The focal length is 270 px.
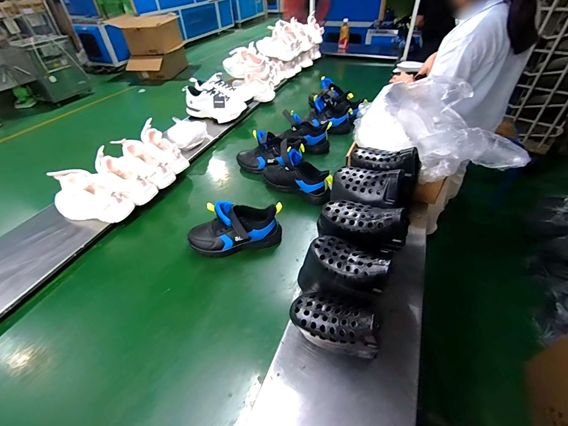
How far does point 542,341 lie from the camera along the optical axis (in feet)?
3.804

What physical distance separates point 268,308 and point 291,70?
5.061 feet

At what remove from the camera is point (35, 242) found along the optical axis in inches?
28.17

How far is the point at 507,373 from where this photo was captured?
1.115 metres

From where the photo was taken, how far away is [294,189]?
34.16 inches

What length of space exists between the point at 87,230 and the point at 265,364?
0.600m

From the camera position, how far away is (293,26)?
5.750ft

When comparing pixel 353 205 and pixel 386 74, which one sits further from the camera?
pixel 386 74

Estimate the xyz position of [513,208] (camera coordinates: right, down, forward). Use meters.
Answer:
(1.328, -0.024, 1.583)

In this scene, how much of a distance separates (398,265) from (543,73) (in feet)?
7.218

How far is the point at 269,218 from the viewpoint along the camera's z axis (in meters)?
0.691

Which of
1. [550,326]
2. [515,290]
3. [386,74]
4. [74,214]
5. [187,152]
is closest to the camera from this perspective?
[74,214]

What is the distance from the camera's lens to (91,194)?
0.759m

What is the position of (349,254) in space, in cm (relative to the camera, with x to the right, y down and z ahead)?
(10.3, 6.4, 42.7)

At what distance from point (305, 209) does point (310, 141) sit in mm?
312

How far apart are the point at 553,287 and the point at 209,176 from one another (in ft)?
5.054

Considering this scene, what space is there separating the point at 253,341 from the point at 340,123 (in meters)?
0.926

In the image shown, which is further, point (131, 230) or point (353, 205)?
point (131, 230)

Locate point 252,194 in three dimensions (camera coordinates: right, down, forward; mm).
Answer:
(-104, -61, 894)

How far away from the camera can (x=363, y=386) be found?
450 mm

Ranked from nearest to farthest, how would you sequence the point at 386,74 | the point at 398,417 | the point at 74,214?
1. the point at 398,417
2. the point at 74,214
3. the point at 386,74

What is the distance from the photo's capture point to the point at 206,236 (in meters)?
0.686

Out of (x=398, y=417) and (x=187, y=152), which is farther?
(x=187, y=152)
